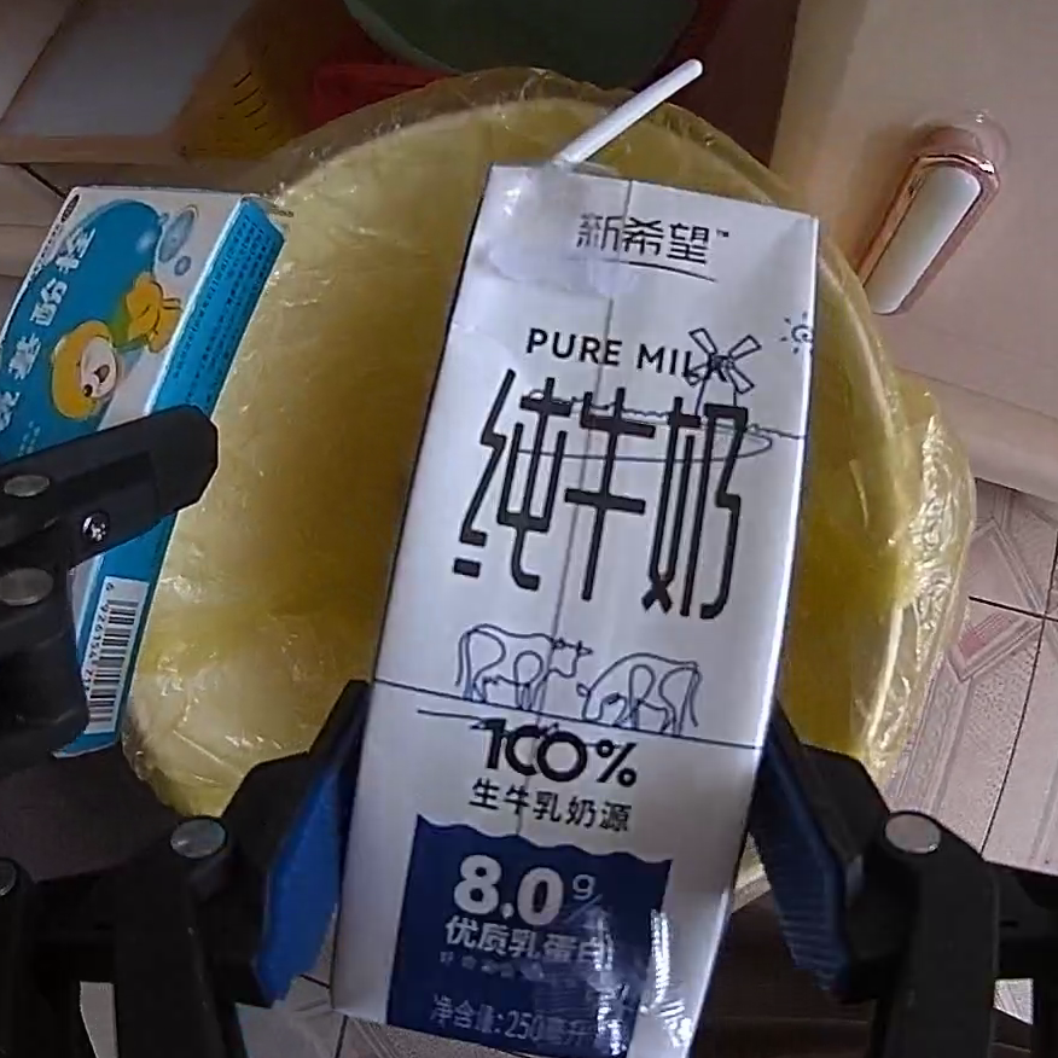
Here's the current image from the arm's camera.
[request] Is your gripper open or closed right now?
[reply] Closed around the milk carton
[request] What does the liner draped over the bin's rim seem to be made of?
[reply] It seems to be made of thin, see-through plastic.
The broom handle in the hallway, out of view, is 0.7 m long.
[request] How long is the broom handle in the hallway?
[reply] The broom handle in the hallway is 0.7 m long.
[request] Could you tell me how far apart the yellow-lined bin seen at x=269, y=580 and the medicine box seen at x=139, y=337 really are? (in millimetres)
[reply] 182
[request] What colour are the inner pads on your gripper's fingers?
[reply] Blue
